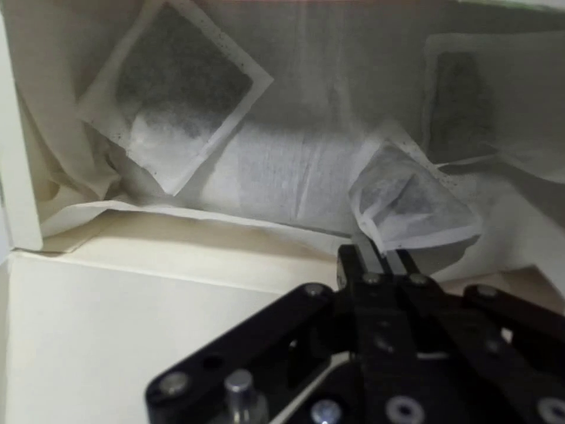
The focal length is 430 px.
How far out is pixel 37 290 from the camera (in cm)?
19.7

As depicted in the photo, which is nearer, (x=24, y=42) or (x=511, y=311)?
(x=511, y=311)

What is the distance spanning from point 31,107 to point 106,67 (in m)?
0.05

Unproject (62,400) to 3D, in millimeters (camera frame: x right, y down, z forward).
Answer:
(-106, 91, 213)

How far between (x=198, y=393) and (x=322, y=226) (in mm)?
132

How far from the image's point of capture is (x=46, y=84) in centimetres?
18.5

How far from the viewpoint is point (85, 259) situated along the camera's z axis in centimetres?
19.5

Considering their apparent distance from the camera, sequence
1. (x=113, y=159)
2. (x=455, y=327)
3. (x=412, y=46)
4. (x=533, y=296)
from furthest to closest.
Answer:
(x=113, y=159)
(x=412, y=46)
(x=533, y=296)
(x=455, y=327)

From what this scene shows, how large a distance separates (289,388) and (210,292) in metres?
0.08

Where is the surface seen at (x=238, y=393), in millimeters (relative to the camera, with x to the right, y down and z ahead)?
(-9, 37, 88)

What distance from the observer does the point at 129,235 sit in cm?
21.7

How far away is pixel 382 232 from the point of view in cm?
16.2

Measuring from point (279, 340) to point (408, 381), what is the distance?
0.03 metres

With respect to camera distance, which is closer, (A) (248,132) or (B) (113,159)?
(A) (248,132)

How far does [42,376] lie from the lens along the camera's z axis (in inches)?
8.27

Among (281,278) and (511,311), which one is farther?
(281,278)

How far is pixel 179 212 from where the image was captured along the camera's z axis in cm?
23.6

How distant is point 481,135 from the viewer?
0.626ft

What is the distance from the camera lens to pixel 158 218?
0.768 ft

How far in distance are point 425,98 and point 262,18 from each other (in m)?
0.08

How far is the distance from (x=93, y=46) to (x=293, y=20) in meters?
0.10

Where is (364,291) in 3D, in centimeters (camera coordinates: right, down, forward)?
(2.4, 2.3, 12.4)

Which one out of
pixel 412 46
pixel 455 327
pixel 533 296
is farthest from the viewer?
pixel 412 46
